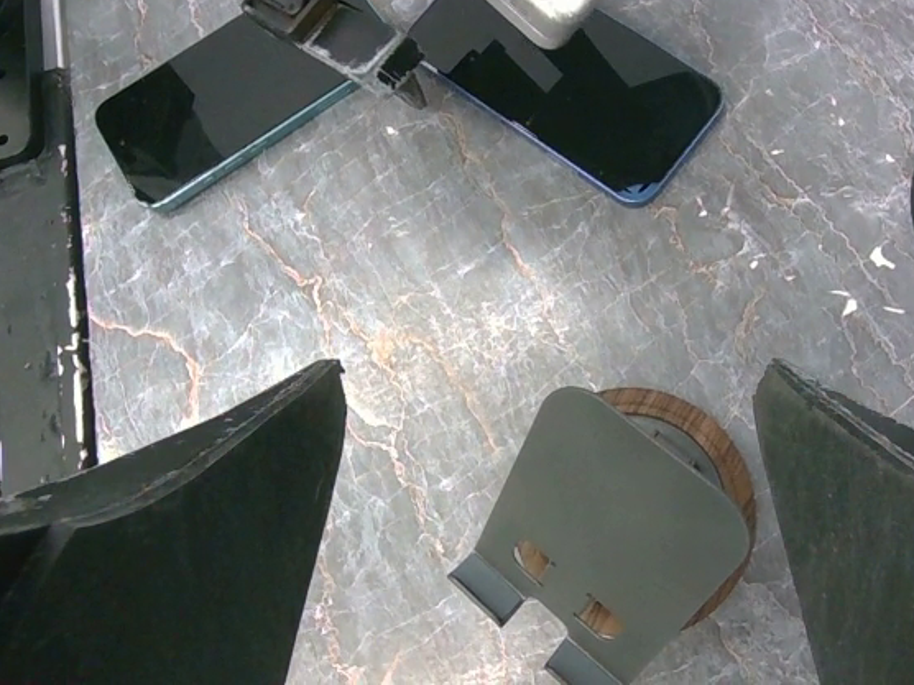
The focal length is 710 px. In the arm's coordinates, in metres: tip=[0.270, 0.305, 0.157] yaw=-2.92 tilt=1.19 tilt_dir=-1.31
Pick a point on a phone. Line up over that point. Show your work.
Phone: at (602, 97)
Going straight down, the gripper lands at: (566, 405)
Offset right in the image: about 0.010 m
Offset up in the image: about 0.154 m
Image right, in the arm's axes = (cos(yaw), sin(yaw)) = (cos(-2.92), sin(-2.92)) = (-0.976, -0.220)
Image up, in the arm's axes = (-sin(yaw), cos(yaw)) = (0.220, -0.976)
Move = offset right * image right + offset up * image up = 0.010 * (-0.976, -0.220) + 0.154 * (0.220, -0.976) = (0.024, -0.153) m
Target = tip + move = (0.270, 0.305) + (0.024, -0.153) = (0.294, 0.152) m
Length of the move = sqrt(0.024^2 + (-0.153)^2) = 0.155 m
Already lined up (within 0.02 m)? 0.155 >= 0.02, so no
